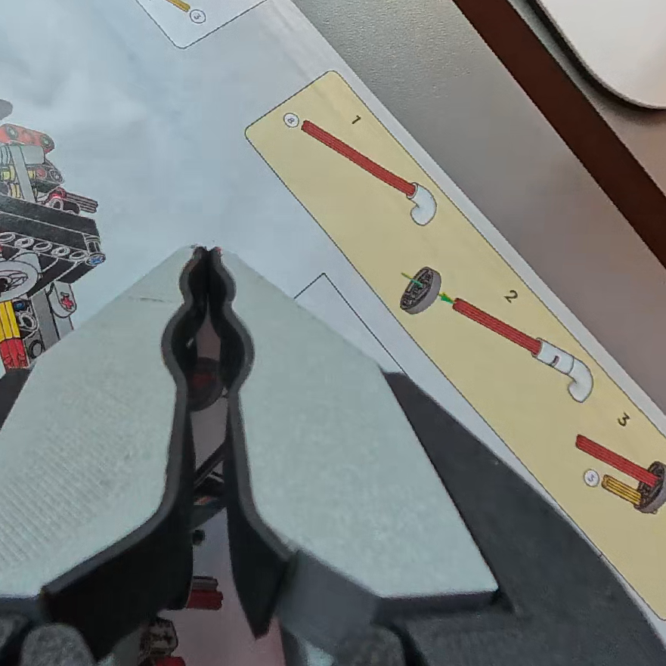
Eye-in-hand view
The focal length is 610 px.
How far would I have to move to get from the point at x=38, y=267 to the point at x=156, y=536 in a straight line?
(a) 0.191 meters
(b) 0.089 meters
(b) 0.089 meters
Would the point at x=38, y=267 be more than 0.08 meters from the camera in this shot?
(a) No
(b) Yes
(b) Yes
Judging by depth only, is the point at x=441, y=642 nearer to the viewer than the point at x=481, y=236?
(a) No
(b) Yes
(b) Yes
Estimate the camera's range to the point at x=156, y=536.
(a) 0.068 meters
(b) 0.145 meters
(a) 0.068 meters
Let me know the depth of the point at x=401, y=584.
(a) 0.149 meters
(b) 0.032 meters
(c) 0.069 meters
(c) 0.069 meters
